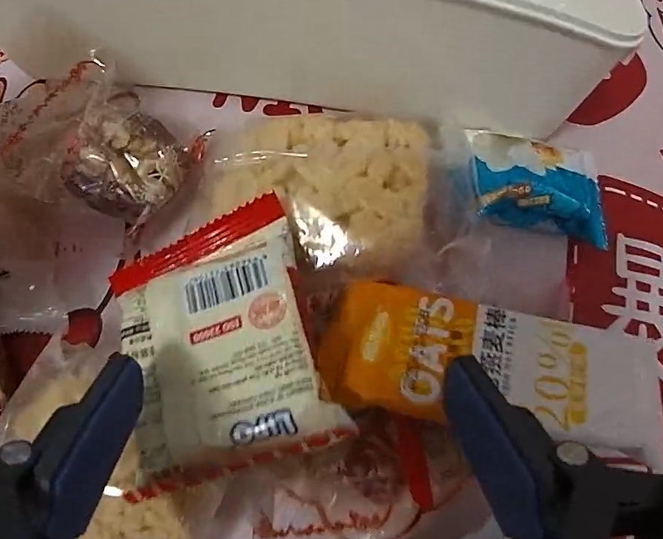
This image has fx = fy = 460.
(1) Is the spot at pixel (241, 463) nearer than 30 centimeters to the camera or not? (Y/N)
Solution: Y
(2) What depth does the camera see the spot at pixel (483, 219) at, in cm?
Solution: about 16.8 centimeters
(3) Let me know the depth of the spot at pixel (64, 151). (Unit: cm)
Solution: about 16.3 centimeters
